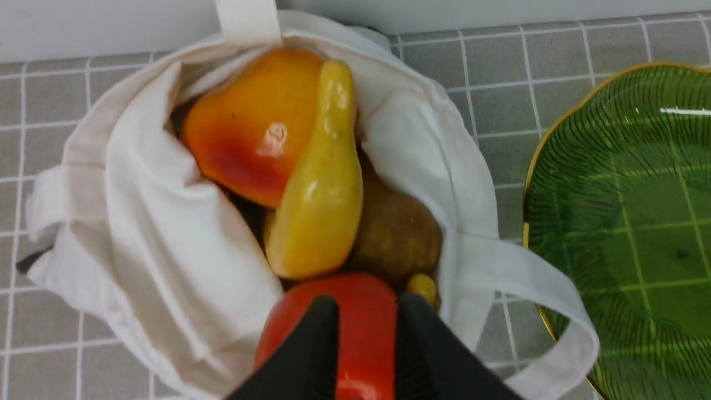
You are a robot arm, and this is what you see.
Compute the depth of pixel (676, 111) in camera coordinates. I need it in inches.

14.0 in

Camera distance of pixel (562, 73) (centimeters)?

39.5 cm

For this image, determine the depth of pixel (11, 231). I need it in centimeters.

34.7 cm

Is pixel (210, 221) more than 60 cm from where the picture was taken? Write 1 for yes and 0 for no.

0

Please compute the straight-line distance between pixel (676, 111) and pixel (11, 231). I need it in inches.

18.5 in

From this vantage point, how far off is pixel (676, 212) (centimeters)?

36.2 cm

